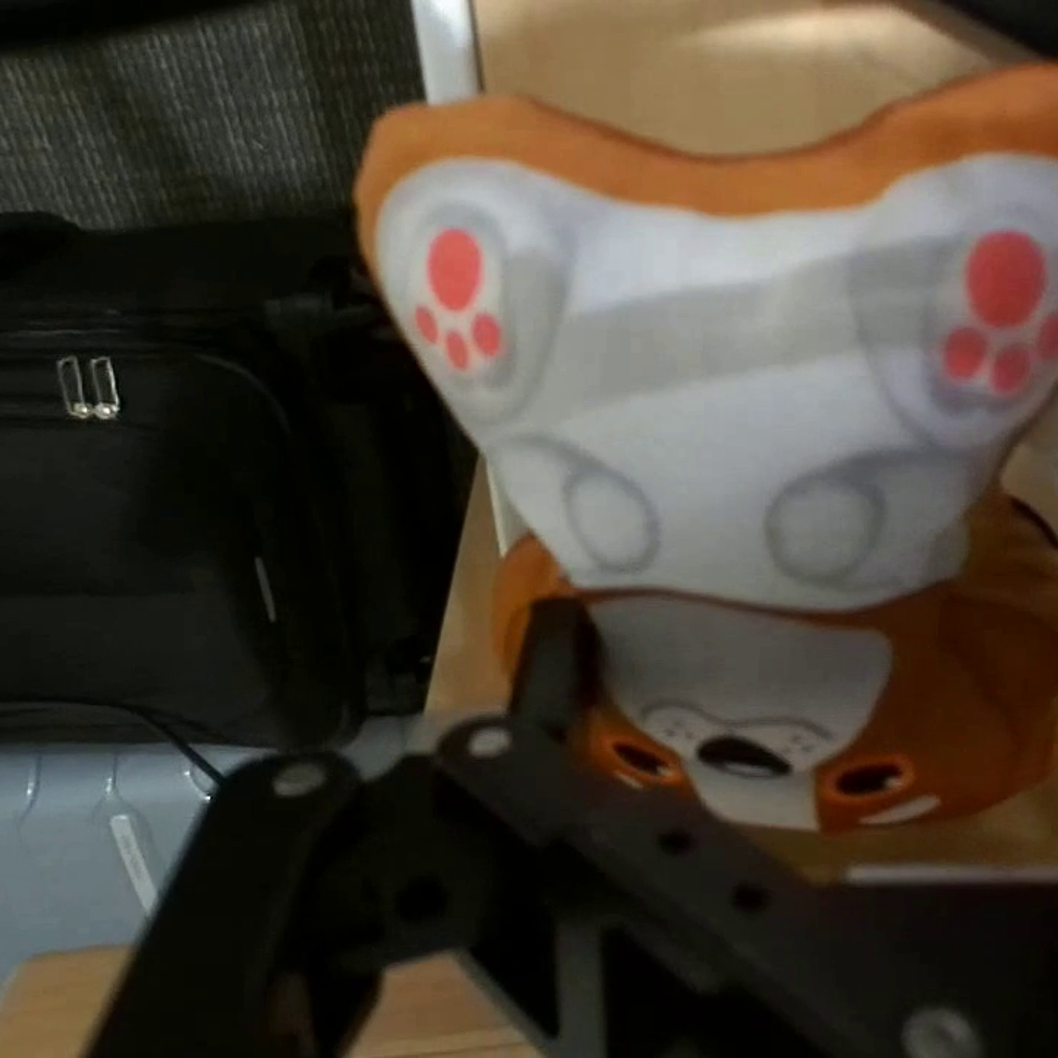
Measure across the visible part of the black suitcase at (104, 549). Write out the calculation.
Actual size ~ 37.4 cm
Edges: (104, 234), (104, 738)
Apparent size = 738 - 234 = 504 px
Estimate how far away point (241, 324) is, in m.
0.68
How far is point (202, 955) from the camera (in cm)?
8.4
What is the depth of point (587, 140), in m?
0.11
